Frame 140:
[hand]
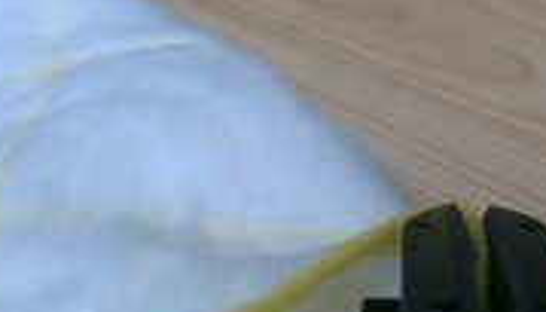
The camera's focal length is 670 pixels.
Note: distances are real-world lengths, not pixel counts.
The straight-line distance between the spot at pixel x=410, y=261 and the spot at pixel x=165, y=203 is 0.09 m.
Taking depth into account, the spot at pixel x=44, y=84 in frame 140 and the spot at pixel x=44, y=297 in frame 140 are 0.07 m apart.
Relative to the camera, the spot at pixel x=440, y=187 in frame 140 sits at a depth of 0.17 m.
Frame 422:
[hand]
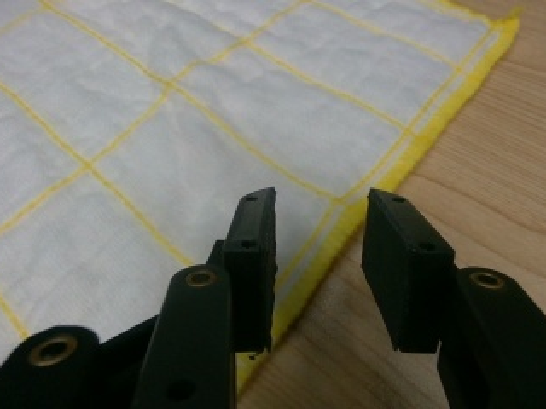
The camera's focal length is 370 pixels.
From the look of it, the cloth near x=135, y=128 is 0.15 m from the camera.
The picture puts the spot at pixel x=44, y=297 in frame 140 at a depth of 0.15 m.
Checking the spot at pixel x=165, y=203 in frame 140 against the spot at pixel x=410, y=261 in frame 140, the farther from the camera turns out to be the spot at pixel x=165, y=203 in frame 140.
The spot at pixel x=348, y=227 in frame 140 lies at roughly 0.16 m from the camera.
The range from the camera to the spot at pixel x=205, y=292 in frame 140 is 0.15 m.
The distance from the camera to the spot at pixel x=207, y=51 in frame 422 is 0.17 m.
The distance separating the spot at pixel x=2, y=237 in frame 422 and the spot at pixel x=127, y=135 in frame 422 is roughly 0.06 m.
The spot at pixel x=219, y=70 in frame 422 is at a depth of 0.17 m.
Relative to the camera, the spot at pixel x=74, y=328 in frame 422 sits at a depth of 0.06 m.
